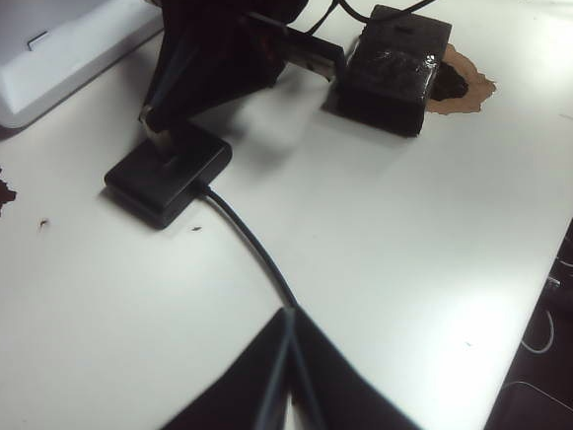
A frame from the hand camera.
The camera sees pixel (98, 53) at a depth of 14.4 inches.
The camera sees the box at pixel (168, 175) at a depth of 11.8 inches.
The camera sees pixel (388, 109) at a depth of 13.2 inches.
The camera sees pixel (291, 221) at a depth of 12.1 inches.
